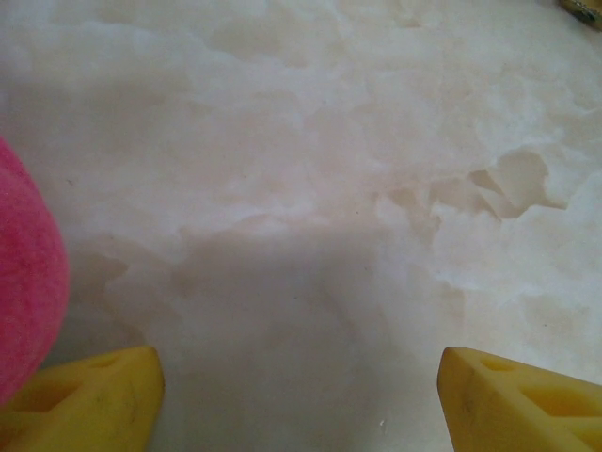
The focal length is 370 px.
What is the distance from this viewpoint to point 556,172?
0.152 metres

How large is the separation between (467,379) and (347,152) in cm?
7.8

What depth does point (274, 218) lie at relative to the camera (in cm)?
11.4

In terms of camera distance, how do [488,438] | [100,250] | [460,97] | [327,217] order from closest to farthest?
1. [488,438]
2. [100,250]
3. [327,217]
4. [460,97]

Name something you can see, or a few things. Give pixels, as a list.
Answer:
- pink plush toy (28, 273)

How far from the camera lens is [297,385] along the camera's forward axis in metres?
0.104

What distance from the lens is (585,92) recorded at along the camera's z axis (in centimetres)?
16.9

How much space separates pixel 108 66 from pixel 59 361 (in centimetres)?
8.5

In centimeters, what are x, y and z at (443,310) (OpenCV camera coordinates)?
(4.9, 2.7, 12.2)

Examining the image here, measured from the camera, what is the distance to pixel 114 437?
74 mm

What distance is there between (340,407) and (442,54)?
139mm

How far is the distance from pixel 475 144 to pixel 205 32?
0.353ft

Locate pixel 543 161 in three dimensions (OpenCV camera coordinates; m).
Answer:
(0.103, -0.028, 0.151)

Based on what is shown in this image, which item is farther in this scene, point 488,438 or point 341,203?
point 341,203

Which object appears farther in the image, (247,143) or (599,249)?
(599,249)

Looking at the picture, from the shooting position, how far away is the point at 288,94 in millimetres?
126

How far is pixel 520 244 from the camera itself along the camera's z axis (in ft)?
0.452

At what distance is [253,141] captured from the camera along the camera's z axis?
118 mm
